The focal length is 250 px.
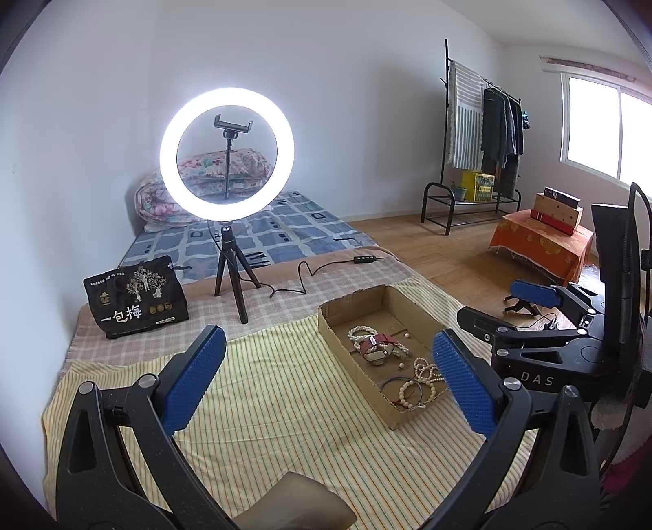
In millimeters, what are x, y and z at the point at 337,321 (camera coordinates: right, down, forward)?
(20, 126, 489)

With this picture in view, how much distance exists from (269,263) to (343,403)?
0.521m

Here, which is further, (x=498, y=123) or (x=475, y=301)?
(x=498, y=123)

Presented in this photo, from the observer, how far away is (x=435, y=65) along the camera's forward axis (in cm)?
168.1

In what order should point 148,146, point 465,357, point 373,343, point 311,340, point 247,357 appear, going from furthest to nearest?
1. point 148,146
2. point 311,340
3. point 247,357
4. point 373,343
5. point 465,357

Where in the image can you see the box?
(334,326)

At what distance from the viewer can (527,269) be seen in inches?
53.13

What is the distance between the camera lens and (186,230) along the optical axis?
1.033 meters

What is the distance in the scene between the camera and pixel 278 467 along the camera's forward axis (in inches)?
9.30

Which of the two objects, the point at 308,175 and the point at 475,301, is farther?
the point at 308,175

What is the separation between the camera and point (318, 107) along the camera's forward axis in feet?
5.087

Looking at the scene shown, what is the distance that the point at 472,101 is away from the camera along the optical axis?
1.599 metres

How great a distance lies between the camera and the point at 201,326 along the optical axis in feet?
1.565

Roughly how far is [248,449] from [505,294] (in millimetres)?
1385

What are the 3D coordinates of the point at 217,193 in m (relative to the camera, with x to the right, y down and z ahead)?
(-0.532, -0.313, 1.109)

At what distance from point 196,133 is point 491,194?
254.1cm

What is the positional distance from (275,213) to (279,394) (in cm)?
102.5

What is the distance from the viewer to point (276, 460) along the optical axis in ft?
0.807
